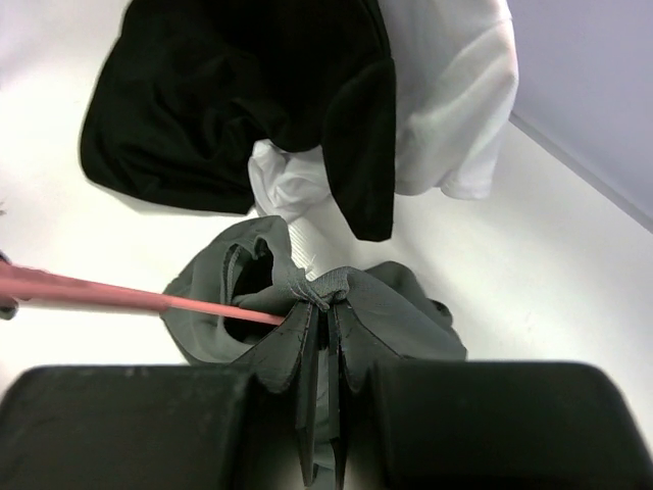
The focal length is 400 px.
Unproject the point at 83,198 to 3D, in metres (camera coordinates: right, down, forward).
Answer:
(-0.283, -0.053, 0.470)

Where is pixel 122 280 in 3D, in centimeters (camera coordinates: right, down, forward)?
(-22.3, 4.1, 44.6)

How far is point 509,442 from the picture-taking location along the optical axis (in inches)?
1.15

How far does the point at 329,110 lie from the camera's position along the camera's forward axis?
31.3 cm

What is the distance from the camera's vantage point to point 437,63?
303 mm

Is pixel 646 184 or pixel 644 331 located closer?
pixel 644 331

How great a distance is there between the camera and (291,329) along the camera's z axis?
4.11 inches

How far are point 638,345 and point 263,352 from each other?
1.884 feet

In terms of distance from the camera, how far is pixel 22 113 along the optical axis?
0.496 metres

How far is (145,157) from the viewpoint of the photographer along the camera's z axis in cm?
46.1

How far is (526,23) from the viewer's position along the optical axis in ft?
1.628

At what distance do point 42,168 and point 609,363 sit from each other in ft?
2.357

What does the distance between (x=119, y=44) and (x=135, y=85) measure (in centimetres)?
8.8

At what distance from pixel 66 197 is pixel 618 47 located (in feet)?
2.153

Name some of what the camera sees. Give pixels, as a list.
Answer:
- shirt [408, 302]
- hanger wire [153, 298]

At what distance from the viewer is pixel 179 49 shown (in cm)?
50.2

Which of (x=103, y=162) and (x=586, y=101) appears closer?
(x=103, y=162)
